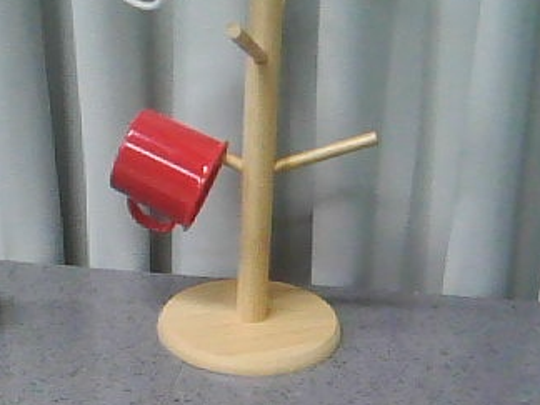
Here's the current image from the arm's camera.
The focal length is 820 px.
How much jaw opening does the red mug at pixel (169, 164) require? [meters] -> A grasp on the red mug at pixel (169, 164) requires a jaw opening of about 0.072 meters.
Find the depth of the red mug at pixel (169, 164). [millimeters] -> The estimated depth of the red mug at pixel (169, 164) from the camera is 596 millimeters.
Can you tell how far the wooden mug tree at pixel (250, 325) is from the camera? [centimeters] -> From the lens, the wooden mug tree at pixel (250, 325) is about 65.6 centimeters away.
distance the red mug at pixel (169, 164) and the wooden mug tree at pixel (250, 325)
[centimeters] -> The straight-line distance between the red mug at pixel (169, 164) and the wooden mug tree at pixel (250, 325) is 14.5 centimeters.
